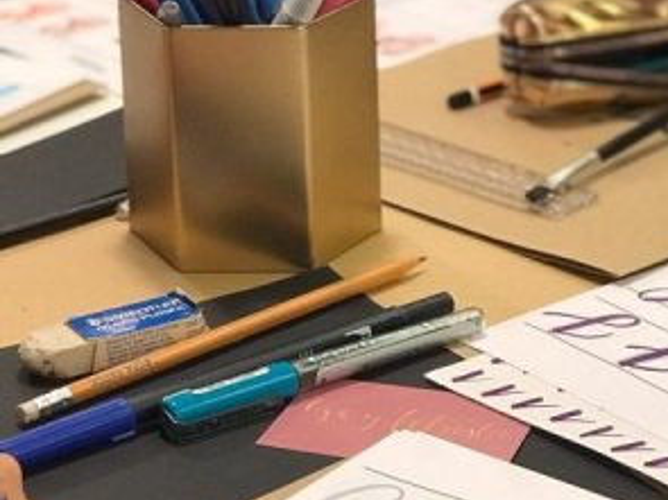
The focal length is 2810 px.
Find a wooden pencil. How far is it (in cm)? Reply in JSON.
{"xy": [207, 342], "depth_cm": 101.2}
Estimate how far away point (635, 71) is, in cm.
124.6
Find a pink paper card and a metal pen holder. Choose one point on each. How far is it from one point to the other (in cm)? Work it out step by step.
Pink paper card: pixel (386, 415), depth ≈ 98.4 cm
Metal pen holder: pixel (252, 139), depth ≈ 105.9 cm
Difference in the image plane ≈ 11.6 cm
Depth difference = 105.9 - 98.4 = 7.5 cm
Total distance = sqrt(difference in the image plane^2 + depth difference^2) = sqrt(11.6^2 + 7.5^2) = 13.8 cm
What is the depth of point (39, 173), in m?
1.159
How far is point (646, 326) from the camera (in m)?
1.054
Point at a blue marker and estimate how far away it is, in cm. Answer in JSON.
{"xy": [302, 376], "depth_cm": 99.4}
